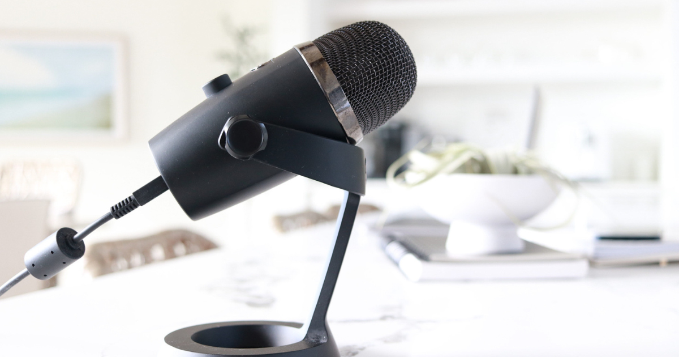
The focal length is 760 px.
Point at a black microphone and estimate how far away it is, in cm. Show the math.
Position in the image: (289, 101)
Edge pixels: (163, 178), (407, 45)
Size in the image = sqrt((407 - 163)^2 + (178 - 45)^2) = 278 px
Real size ≈ 13.6 cm
Depth = focal length * real size / size in the image = 760 * 13.6 / 278 = 37.2 cm
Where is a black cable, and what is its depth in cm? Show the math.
Position in the image: (92, 227)
Edge pixels: (73, 241), (111, 213)
Size in the image = sqrt((111 - 73)^2 + (241 - 213)^2) = 47 px
Real size ≈ 2.3 cm
Depth = focal length * real size / size in the image = 760 * 2.3 / 47 = 37.2 cm
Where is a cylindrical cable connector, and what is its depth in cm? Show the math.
Position in the image: (54, 254)
Edge pixels: (28, 270), (81, 241)
Size in the image = sqrt((81 - 28)^2 + (270 - 241)^2) = 60 px
Real size ≈ 3.0 cm
Depth = focal length * real size / size in the image = 760 * 3.0 / 60 = 38.0 cm
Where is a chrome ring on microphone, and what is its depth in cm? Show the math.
Position in the image: (331, 90)
Edge pixels: (304, 43), (360, 140)
Size in the image = sqrt((360 - 304)^2 + (140 - 43)^2) = 112 px
Real size ≈ 5.4 cm
Depth = focal length * real size / size in the image = 760 * 5.4 / 112 = 36.6 cm
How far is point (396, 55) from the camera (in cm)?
38.7
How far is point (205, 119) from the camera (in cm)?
36.9
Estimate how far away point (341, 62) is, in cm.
37.0
